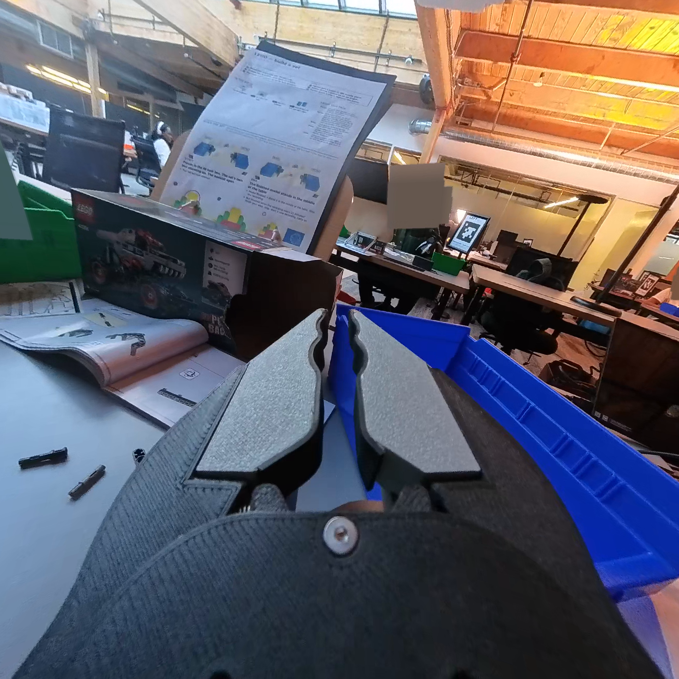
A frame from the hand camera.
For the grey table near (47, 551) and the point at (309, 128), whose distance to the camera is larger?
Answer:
The point at (309, 128).
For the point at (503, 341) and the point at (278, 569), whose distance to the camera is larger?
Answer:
The point at (503, 341).
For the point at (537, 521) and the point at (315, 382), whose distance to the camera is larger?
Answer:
The point at (315, 382).
